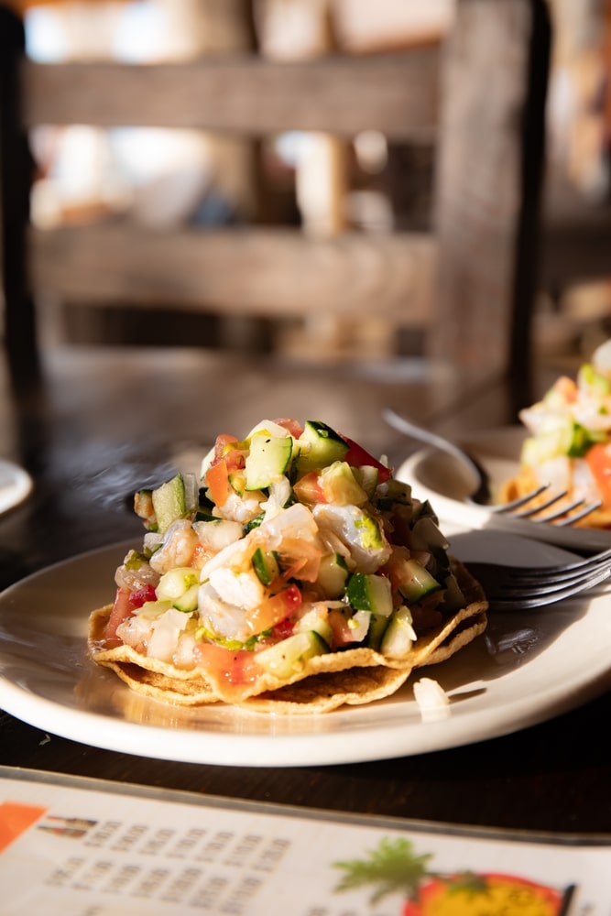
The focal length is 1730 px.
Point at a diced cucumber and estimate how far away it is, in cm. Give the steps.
Pixel: (371, 603)
Opposite edges: (365, 572), (378, 647)
Span in pixels = sqrt((378 - 365)^2 + (647 - 572)^2) = 76 px
Actual span: about 2.6 cm
Distance from the camera = focal length * actual span / span in pixels = 1730 * 2.6 / 76 = 59.2 cm
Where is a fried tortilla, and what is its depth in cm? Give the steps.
Pixel: (303, 681)
Opposite edges: (97, 662), (485, 627)
Span in pixels = sqrt((485 - 97)^2 + (662 - 627)^2) = 390 px
Actual span: about 13.2 cm
Distance from the camera = focal length * actual span / span in pixels = 1730 * 13.2 / 390 = 58.6 cm
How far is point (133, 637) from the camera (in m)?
0.604
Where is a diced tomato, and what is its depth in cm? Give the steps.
Pixel: (228, 670)
Opposite edges: (196, 647), (252, 687)
Span in pixels = sqrt((252 - 196)^2 + (687 - 647)^2) = 69 px
Actual span: about 2.3 cm
Distance from the camera = focal length * actual span / span in pixels = 1730 * 2.3 / 69 = 57.7 cm
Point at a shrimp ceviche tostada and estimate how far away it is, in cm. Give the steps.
Pixel: (284, 579)
Opposite edges: (92, 615), (457, 562)
Span in pixels = sqrt((457 - 92)^2 + (615 - 562)^2) = 369 px
Actual span: about 12.7 cm
Distance from the camera = focal length * actual span / span in pixels = 1730 * 12.7 / 369 = 59.5 cm
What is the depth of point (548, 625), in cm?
62.9
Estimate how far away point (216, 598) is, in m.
0.585
